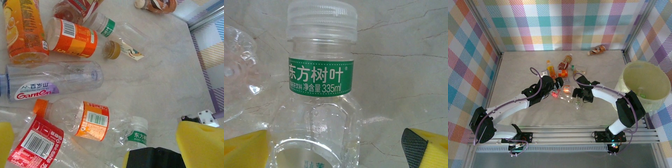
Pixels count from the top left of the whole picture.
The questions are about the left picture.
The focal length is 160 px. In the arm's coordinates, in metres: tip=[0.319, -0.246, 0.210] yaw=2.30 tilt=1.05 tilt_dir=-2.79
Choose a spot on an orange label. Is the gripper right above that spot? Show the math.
Orange label: pixel (87, 119)
Where the gripper would land: (34, 142)
Gap right in the picture ≈ 0.069 m
Gap up in the picture ≈ 0.034 m
Picture right, in the arm's axes = (cos(yaw), sin(yaw)) = (cos(2.30), sin(2.30)) = (-0.666, 0.746)
Picture up, in the arm's axes = (-sin(yaw), cos(yaw)) = (-0.746, -0.666)
Move = gap right × picture right + gap up × picture up = 0.069 × (-0.666, 0.746) + 0.034 × (-0.746, -0.666) = (-0.071, 0.029) m
New position = tip + move = (0.319, -0.246) + (-0.071, 0.029) = (0.248, -0.217) m
Length of the move = √((-0.071)² + 0.029²) = 0.077 m
Lined up (within 0.02 m)? 0.077 ≥ 0.02, so no
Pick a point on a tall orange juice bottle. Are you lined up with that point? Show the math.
Tall orange juice bottle: pixel (23, 23)
Where the gripper would land: (34, 142)
Gap right in the picture ≈ -0.043 m
Gap up in the picture ≈ 0.160 m
Picture right, in the arm's axes = (cos(yaw), sin(yaw)) = (cos(2.30), sin(2.30)) = (-0.666, 0.746)
Picture up, in the arm's axes = (-sin(yaw), cos(yaw)) = (-0.746, -0.666)
Move = gap right × picture right + gap up × picture up = -0.043 × (-0.666, 0.746) + 0.160 × (-0.746, -0.666) = (-0.091, -0.139) m
New position = tip + move = (0.319, -0.246) + (-0.091, -0.139) = (0.228, -0.385) m
Length of the move = √((-0.091)² + (-0.139)²) = 0.166 m
Lined up (within 0.02 m)? 0.166 ≥ 0.02, so no
